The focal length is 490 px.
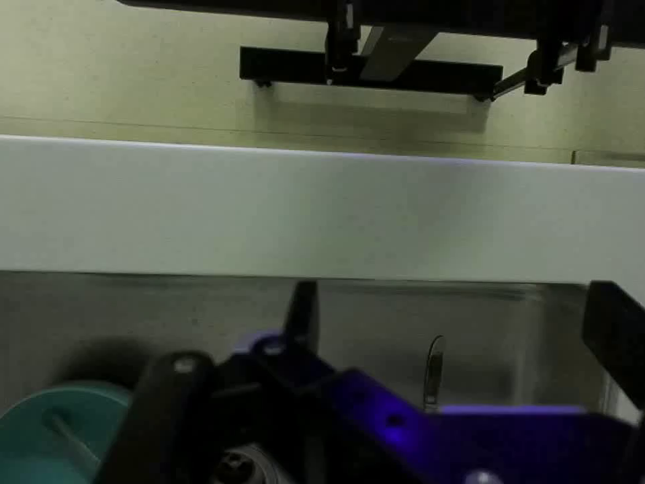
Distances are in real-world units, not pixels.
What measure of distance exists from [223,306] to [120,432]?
1.514 feet

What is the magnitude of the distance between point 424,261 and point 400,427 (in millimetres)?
313

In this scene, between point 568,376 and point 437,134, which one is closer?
point 568,376

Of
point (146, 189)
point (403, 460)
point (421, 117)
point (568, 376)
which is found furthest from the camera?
point (421, 117)

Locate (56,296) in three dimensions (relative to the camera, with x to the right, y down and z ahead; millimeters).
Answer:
(-278, 57, 538)

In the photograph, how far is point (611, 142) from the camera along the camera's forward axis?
0.771 metres

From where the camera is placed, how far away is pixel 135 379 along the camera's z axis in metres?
0.556

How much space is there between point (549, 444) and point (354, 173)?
307 millimetres

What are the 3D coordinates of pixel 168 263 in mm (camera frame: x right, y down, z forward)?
(-116, 16, 382)

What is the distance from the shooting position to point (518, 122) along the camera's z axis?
30.10 inches

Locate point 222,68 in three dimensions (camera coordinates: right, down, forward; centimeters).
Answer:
(-14.9, -25.8, 74.9)

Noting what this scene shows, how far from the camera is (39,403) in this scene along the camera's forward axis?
53.2 centimetres

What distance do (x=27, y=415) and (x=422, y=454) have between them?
58.1cm

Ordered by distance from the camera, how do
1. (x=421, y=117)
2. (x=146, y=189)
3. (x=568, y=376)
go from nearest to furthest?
1. (x=146, y=189)
2. (x=568, y=376)
3. (x=421, y=117)

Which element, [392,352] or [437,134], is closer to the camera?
[392,352]

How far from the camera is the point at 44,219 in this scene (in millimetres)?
380

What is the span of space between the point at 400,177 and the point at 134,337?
347 millimetres

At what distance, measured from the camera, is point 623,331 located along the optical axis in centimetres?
13.0

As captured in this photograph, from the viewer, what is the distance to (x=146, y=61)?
0.747m

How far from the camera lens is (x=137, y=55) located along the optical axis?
0.746 meters

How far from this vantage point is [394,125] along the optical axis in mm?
765

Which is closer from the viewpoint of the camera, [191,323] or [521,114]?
[191,323]

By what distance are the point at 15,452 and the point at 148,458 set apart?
56.5 centimetres
